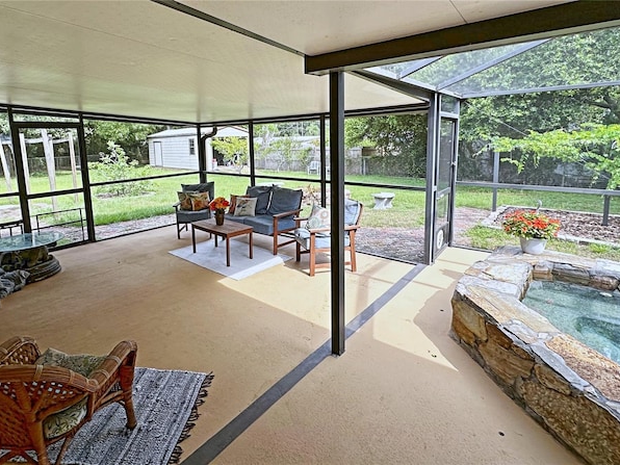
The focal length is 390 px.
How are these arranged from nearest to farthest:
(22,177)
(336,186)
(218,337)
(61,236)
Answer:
(336,186)
(218,337)
(61,236)
(22,177)

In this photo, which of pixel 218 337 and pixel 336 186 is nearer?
pixel 336 186

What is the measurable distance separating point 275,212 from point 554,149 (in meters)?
3.97

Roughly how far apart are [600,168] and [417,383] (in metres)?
3.74

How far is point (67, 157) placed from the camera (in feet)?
20.2

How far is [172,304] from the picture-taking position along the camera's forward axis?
4000mm

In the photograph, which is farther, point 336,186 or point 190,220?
point 190,220

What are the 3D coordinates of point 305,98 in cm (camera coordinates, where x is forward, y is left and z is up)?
(462, 5, 160)

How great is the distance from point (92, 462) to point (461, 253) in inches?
191

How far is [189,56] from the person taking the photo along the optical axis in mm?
2593

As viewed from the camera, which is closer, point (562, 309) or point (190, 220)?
point (562, 309)

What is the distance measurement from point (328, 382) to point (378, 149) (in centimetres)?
489

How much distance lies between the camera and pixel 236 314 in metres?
3.75

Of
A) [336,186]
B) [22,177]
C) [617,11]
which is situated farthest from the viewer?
[22,177]

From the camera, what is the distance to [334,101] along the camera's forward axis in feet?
8.85

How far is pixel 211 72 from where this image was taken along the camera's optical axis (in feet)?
10.1

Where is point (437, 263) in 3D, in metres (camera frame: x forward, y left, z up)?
(5.09, -1.68, -0.41)

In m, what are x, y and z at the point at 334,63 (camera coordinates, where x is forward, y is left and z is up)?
(2.53, -0.16, 1.10)

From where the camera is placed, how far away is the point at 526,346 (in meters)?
2.39

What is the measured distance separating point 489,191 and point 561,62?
184 cm

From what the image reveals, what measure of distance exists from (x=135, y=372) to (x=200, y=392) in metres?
0.58

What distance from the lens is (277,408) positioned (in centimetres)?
243

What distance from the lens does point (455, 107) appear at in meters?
5.31
